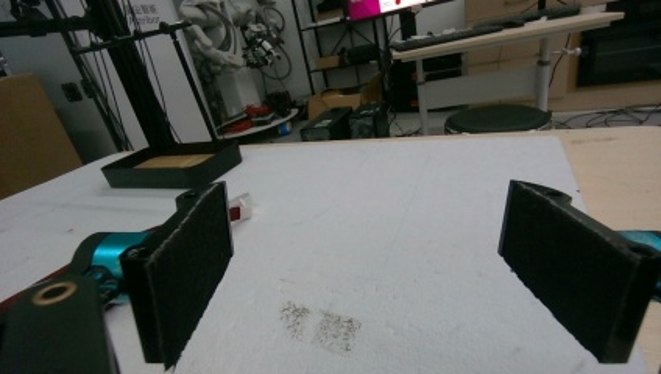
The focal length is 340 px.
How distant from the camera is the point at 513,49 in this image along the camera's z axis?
2.087 m

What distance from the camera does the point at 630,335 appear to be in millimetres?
64

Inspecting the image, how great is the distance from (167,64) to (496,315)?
8.248ft

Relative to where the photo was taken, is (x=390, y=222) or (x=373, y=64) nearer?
(x=390, y=222)

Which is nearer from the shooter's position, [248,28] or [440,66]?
[440,66]

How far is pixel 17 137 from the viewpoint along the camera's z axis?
1646 mm

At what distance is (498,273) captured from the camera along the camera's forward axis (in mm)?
199

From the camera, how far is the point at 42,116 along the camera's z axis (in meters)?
1.727

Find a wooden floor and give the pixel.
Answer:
[172,165]

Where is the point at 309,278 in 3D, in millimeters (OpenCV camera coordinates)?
(-14, 62, 229)

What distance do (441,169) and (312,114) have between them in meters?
2.718

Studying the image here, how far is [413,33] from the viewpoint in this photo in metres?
1.762

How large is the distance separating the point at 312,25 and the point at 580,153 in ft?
10.614

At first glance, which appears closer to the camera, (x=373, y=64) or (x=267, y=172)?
(x=267, y=172)

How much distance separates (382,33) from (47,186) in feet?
9.946

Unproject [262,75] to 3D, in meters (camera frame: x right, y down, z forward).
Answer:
(-0.732, -1.203, 3.670)

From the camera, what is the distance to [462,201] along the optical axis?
27.9cm

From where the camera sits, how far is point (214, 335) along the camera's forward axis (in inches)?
7.84
